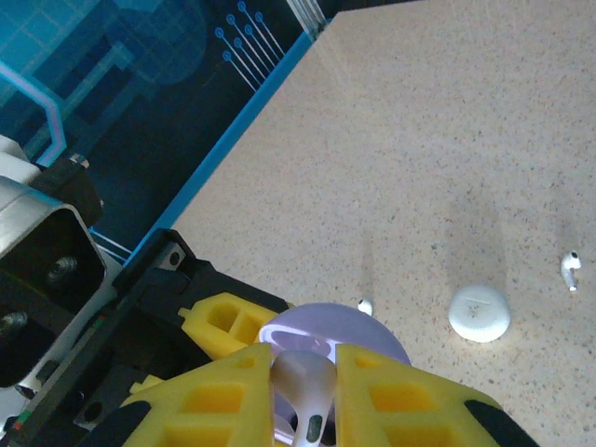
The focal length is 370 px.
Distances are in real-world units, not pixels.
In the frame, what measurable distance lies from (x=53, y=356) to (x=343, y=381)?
114 mm

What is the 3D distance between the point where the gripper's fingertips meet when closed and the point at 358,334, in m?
0.02

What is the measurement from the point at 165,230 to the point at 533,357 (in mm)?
294

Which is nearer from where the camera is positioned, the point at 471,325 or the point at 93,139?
the point at 471,325

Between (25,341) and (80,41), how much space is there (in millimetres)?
642

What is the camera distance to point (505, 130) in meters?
0.41

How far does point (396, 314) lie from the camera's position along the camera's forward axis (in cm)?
36.6

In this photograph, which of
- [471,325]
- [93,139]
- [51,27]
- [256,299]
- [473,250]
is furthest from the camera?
[93,139]

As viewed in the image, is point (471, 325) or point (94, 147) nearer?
point (471, 325)

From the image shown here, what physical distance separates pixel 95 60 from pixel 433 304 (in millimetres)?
632

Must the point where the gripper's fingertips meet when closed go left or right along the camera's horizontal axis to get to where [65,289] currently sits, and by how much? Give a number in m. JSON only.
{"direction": "left", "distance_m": 0.068}

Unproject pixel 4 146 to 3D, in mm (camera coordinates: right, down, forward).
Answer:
(-90, -25, 110)

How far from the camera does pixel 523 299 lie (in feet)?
1.02

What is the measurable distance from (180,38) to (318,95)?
279 mm

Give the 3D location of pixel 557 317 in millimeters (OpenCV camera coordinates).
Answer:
(209, 73, 293)

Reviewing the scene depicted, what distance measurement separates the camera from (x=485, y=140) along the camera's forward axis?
16.36 inches

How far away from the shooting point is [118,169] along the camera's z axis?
26.30 inches

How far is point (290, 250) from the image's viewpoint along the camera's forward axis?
0.49 meters

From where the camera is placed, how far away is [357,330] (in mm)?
105

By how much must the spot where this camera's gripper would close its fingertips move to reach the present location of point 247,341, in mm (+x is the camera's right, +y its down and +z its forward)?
(-20, 6, 36)

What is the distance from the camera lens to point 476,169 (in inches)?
15.86

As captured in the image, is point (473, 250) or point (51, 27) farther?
point (51, 27)

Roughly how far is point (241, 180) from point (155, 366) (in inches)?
20.07

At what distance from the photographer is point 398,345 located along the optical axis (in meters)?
0.10

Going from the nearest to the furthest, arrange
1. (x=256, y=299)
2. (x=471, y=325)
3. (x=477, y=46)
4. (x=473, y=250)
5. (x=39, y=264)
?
(x=39, y=264), (x=256, y=299), (x=471, y=325), (x=473, y=250), (x=477, y=46)

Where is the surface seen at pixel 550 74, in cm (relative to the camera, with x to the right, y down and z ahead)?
(28.9, -17.6, 41.5)

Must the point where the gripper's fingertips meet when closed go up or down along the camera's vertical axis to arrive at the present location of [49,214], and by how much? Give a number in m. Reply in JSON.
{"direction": "up", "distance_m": 0.038}
